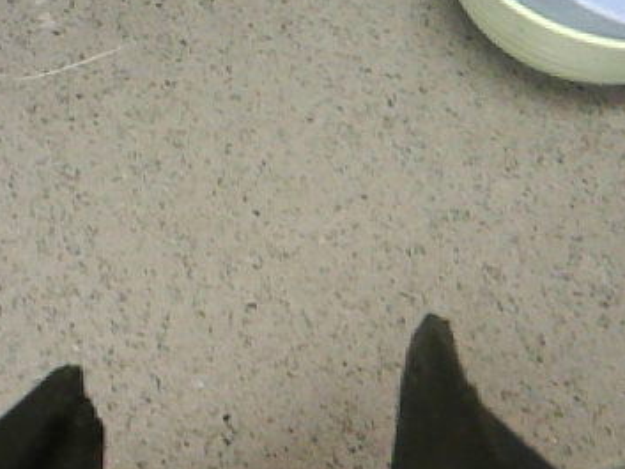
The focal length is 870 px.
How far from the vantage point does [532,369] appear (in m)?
0.306

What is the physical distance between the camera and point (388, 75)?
35.7cm

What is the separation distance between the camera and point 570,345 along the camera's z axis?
31.0cm

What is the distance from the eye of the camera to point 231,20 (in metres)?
0.366

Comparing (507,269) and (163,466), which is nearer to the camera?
(163,466)

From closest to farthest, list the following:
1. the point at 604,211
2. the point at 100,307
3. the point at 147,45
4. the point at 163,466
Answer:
the point at 163,466, the point at 100,307, the point at 604,211, the point at 147,45

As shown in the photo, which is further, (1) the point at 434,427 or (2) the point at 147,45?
(2) the point at 147,45

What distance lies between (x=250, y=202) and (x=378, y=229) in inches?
1.93

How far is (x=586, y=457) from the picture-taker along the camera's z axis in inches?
11.55

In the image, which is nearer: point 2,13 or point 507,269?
point 507,269

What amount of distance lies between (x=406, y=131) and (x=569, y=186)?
0.212 ft

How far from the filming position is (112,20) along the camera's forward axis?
1.193ft

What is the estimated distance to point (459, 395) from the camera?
0.106 metres

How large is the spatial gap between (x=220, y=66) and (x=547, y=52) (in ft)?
0.419

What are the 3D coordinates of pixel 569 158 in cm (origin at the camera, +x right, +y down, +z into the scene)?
(9.8, -2.9, 34.2)

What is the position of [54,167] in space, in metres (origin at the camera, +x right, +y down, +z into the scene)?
(-0.100, -0.026, 0.333)

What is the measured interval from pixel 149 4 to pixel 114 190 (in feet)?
0.293

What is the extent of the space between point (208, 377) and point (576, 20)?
17.0cm

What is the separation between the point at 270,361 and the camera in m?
0.303

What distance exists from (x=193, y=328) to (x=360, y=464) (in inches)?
2.92

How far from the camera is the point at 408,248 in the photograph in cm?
32.4

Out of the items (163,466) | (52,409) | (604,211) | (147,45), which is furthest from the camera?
(147,45)

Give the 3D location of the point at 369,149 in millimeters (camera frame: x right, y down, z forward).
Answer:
(22, -33, 342)
